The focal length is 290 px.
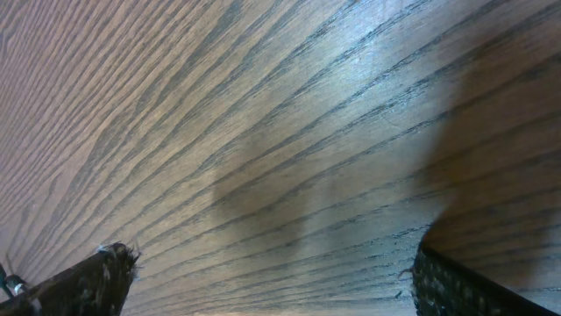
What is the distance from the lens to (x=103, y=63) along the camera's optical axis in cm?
13.9

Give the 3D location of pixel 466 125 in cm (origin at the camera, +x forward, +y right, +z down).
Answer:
(7.8, 5.2, -0.8)

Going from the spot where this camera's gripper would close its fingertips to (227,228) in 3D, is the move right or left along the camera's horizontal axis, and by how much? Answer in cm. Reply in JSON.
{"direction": "left", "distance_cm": 2.4}

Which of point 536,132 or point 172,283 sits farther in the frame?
point 172,283

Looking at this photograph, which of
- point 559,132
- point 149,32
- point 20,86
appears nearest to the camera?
point 559,132

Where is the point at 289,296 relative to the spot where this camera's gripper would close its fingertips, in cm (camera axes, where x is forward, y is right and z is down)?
(3.3, 0.5, 2.8)

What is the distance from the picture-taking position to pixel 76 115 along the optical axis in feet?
0.54

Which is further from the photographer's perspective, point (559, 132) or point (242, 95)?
point (242, 95)

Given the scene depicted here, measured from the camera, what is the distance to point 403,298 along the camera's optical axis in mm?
102

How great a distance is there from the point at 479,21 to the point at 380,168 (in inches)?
1.82

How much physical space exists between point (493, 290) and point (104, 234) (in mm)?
210

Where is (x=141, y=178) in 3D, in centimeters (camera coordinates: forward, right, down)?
(15.2, -7.3, 1.2)

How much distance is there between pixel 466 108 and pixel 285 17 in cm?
6.0

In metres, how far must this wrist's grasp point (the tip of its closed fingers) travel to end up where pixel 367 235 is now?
0.03

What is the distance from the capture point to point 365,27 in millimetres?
82

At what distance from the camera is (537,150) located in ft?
0.24

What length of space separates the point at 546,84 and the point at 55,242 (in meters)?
0.31

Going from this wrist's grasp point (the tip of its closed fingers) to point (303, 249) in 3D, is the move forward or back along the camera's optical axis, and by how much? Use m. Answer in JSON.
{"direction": "forward", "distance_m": 0.021}

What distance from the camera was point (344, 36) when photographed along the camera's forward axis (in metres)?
0.09

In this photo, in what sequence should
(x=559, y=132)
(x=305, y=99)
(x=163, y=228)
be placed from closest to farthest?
(x=559, y=132) < (x=305, y=99) < (x=163, y=228)

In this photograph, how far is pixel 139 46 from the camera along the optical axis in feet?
0.41

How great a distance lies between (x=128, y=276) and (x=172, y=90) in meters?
0.07

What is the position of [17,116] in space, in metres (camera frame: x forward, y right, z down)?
(0.198, -0.184, -0.028)

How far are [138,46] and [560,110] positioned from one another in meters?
0.15

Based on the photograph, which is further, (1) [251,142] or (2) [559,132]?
(1) [251,142]

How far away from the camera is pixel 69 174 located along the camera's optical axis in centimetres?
18.8

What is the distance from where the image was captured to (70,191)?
0.20 m
